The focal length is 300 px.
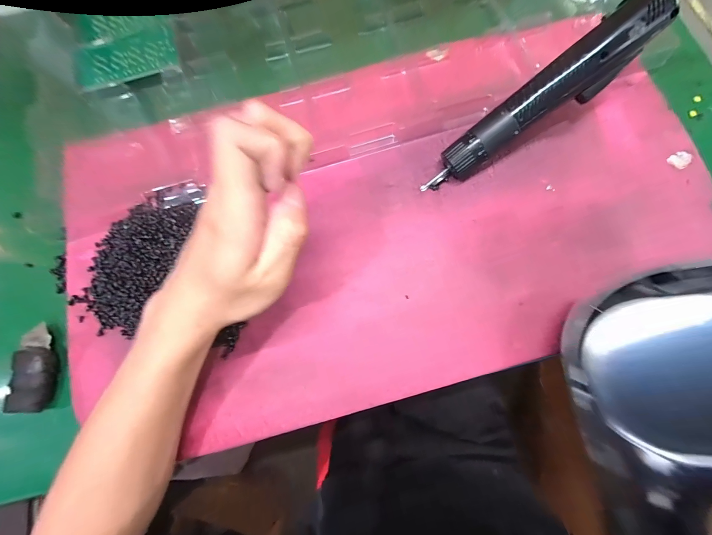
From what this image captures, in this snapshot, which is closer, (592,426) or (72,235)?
(592,426)

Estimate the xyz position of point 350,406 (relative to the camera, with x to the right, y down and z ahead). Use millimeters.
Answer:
(-5, 115, 250)

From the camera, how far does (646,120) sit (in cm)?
30.9

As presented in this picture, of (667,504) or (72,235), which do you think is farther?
(72,235)

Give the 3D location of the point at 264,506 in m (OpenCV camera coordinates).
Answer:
(-0.283, 0.743, 0.939)

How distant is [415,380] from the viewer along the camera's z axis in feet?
0.834

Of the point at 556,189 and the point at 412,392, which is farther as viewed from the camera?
the point at 556,189

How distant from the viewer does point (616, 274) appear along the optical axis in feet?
0.861

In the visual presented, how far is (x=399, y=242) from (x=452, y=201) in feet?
0.226

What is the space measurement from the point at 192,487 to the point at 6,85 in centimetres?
86.1

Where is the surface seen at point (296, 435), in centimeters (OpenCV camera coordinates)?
(-20.8, 58.5, 105.3)

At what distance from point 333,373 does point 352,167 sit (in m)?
0.196

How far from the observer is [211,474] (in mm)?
755

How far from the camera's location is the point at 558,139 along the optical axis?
0.304m

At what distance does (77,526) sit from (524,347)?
343 millimetres

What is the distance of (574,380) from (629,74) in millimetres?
335

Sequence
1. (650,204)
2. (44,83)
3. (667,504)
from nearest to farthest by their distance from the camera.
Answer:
(667,504)
(650,204)
(44,83)

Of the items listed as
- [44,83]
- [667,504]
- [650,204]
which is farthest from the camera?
[44,83]

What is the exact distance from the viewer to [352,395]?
0.828 feet

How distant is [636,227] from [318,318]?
0.300m

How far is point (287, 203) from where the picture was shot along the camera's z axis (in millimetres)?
160

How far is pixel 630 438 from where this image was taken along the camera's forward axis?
21.9 cm

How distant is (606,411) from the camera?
0.753ft
